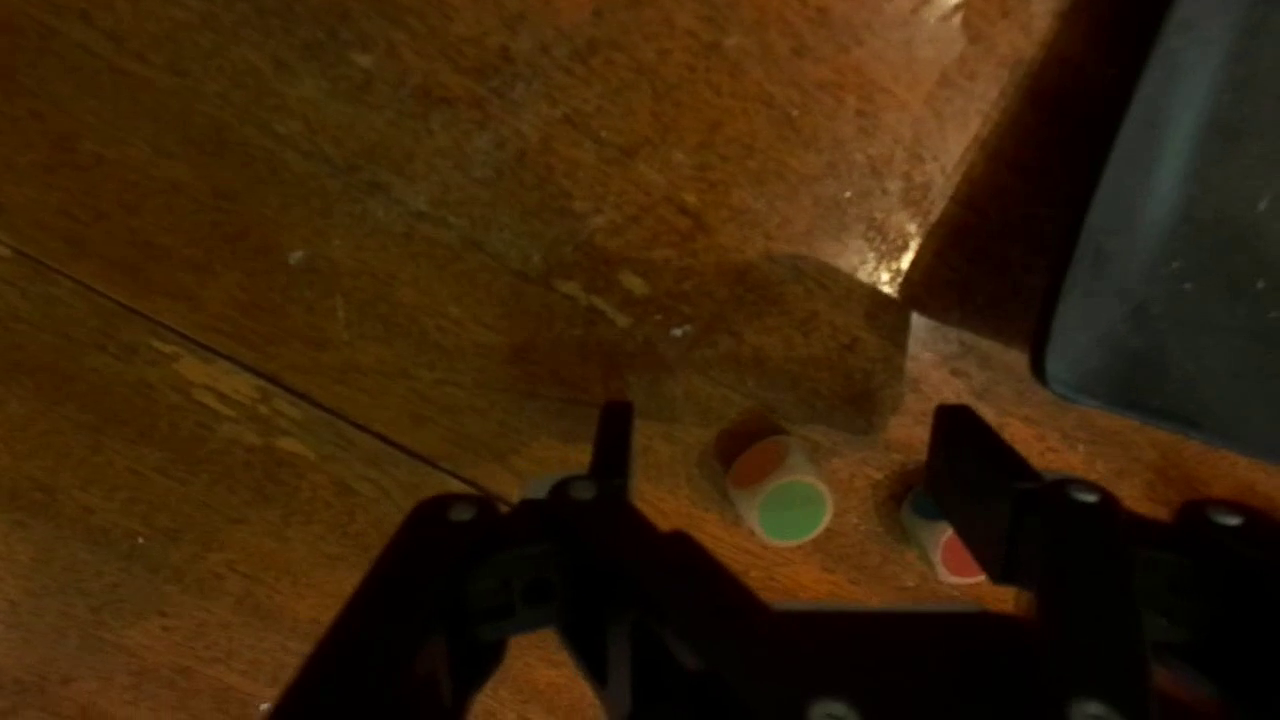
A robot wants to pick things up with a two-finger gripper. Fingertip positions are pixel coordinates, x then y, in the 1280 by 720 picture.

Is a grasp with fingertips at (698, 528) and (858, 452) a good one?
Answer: Yes

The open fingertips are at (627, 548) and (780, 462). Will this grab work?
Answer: No

